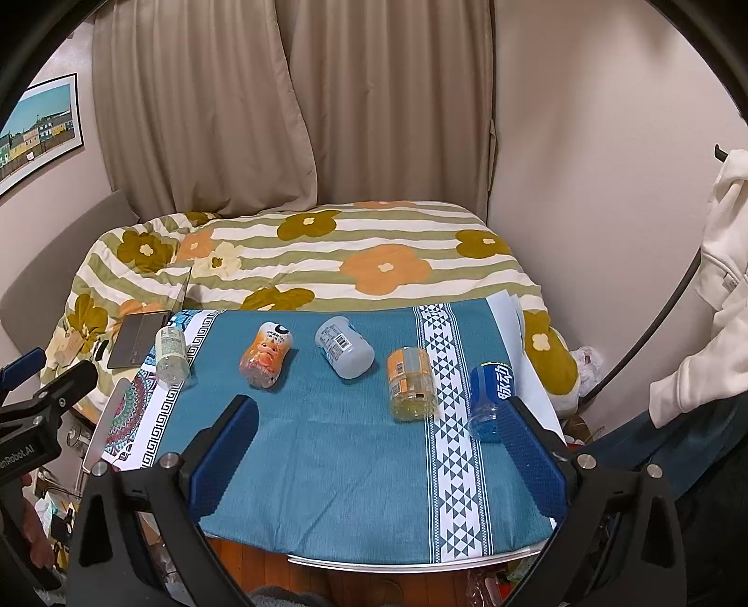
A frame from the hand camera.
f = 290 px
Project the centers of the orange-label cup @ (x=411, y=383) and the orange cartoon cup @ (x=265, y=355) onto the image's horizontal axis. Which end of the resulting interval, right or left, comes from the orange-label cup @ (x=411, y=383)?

right

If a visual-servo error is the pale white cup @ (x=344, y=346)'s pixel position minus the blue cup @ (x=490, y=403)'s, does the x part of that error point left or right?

left

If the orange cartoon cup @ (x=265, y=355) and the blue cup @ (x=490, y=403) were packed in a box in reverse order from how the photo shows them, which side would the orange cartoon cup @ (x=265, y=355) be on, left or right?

right

